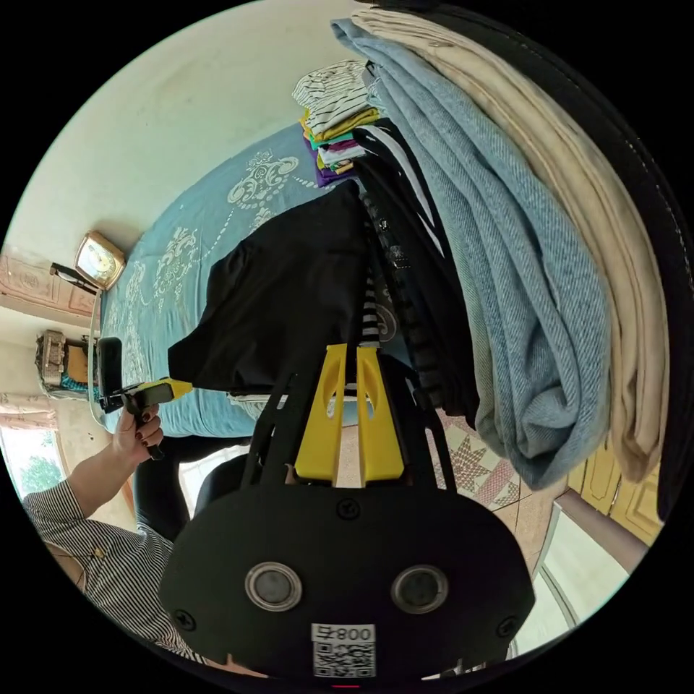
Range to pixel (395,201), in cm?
17 centimetres.
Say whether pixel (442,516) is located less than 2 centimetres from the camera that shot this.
No.
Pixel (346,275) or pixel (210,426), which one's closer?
Pixel (346,275).
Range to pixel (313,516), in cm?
4 centimetres.
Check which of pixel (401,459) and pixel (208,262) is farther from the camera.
Pixel (208,262).
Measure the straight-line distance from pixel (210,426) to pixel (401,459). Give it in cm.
48 centimetres.
